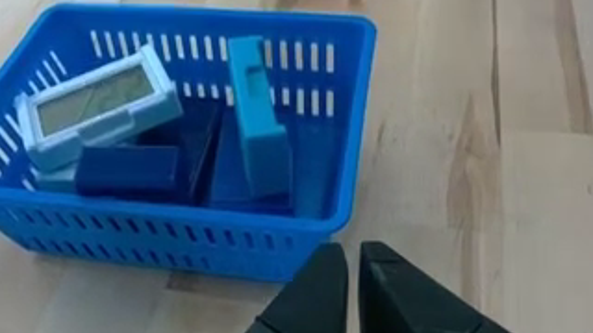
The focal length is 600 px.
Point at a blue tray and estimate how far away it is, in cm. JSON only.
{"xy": [221, 241], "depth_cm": 21.0}
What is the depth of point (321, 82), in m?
0.278
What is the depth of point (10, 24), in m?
0.373
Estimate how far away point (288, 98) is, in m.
0.288
